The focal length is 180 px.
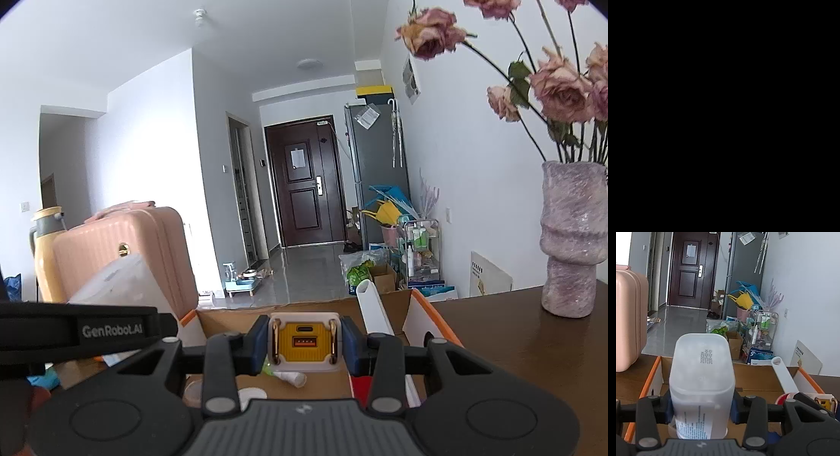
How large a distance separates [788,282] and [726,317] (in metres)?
1.38

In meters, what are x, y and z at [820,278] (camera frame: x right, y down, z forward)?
(0.695, -0.471, 1.159)

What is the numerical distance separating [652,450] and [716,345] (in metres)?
0.09

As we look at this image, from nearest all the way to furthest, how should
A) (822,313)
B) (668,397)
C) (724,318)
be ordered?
(668,397) < (822,313) < (724,318)

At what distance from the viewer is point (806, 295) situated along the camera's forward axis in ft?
4.55

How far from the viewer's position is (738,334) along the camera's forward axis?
2.41 metres

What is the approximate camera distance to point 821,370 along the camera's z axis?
42.34 inches

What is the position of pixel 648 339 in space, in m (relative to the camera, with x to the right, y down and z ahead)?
(-1.139, -0.066, 2.476)

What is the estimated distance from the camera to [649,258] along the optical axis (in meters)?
3.02

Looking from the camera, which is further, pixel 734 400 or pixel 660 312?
pixel 660 312

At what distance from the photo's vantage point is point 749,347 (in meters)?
2.06

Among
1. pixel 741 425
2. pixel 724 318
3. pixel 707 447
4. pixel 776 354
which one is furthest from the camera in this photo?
pixel 724 318

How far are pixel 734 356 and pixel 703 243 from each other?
10.753 feet

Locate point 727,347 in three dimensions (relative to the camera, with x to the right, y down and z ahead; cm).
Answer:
(0.0, 0.2, 13.6)

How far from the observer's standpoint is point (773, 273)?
7.455ft

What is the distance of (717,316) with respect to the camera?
3.76 meters

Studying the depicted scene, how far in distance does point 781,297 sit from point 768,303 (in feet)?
1.47

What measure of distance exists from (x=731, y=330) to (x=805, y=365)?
1.51m

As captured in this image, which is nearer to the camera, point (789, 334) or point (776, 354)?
point (789, 334)

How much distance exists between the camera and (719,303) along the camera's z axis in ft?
12.58

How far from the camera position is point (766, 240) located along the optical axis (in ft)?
8.34

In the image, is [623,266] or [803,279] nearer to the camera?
[623,266]

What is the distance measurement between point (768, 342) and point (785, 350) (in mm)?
390
